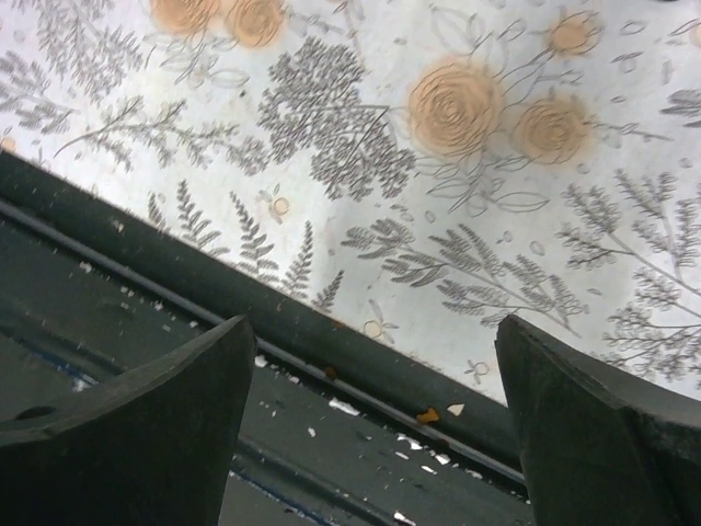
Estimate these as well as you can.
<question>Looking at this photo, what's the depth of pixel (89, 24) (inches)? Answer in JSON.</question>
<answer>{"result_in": 10.1}</answer>
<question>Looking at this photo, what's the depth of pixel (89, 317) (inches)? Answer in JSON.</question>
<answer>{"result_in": 10.6}</answer>
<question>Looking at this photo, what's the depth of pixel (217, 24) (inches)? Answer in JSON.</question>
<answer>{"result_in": 9.2}</answer>
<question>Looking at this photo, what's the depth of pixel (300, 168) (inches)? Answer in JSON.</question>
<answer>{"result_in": 8.9}</answer>
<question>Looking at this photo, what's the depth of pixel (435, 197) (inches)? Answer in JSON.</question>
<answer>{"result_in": 8.2}</answer>
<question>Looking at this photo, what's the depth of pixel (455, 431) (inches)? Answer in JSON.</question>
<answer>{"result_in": 9.0}</answer>
